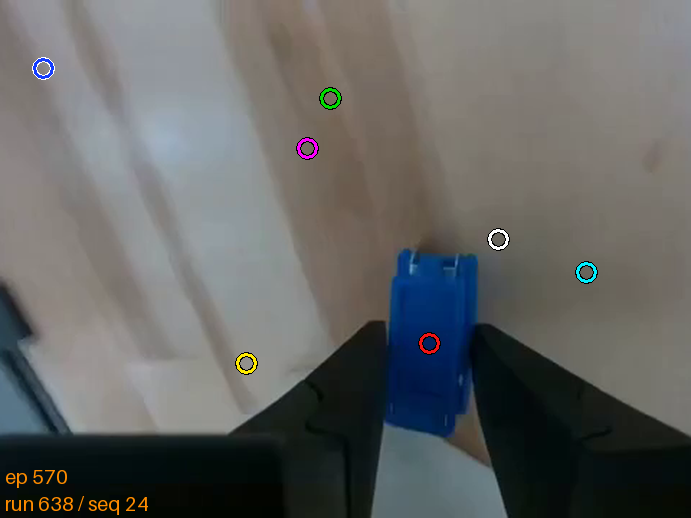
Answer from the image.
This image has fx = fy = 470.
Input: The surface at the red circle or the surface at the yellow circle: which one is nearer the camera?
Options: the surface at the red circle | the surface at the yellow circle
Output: the surface at the red circle
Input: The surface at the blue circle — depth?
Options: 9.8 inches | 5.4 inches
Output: 5.4 inches
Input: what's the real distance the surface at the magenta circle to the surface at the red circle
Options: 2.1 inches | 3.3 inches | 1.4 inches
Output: 2.1 inches
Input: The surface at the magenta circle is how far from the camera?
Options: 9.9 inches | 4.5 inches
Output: 4.5 inches
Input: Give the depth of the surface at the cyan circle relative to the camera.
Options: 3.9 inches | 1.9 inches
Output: 3.9 inches
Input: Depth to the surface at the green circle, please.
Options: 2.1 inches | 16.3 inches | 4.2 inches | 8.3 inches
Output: 4.2 inches
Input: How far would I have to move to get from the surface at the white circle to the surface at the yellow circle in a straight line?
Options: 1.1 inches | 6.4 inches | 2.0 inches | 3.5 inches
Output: 3.5 inches
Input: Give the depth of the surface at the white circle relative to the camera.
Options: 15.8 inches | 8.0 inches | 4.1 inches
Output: 4.1 inches
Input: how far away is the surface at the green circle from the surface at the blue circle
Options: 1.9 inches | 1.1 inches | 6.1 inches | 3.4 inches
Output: 3.4 inches
